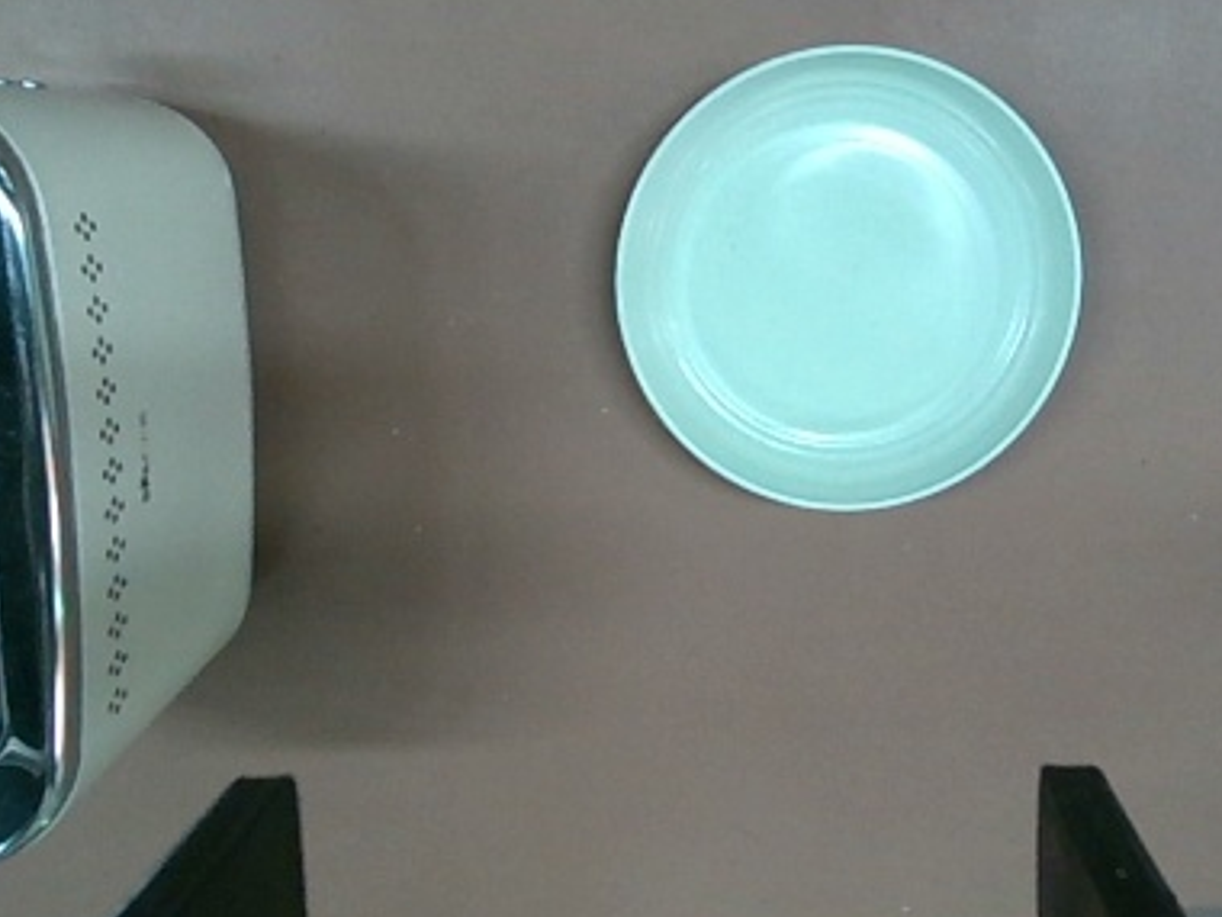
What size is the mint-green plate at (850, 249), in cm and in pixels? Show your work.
Actual size ≈ 19.9 cm
Opposite edges: (619, 279), (1082, 279)
Apparent size = 1082 − 619 = 463 px
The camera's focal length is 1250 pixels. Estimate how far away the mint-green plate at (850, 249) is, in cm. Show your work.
Depth = focal length × actual size / apparent size = 1250 × 19.9 / 463 = 53.7 cm
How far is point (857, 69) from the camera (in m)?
0.52
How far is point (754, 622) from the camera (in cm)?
57.4
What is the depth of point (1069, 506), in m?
0.57
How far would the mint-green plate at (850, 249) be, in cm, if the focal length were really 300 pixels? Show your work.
Depth = focal length × actual size / apparent size = 300 × 19.9 / 463 = 12.9 cm
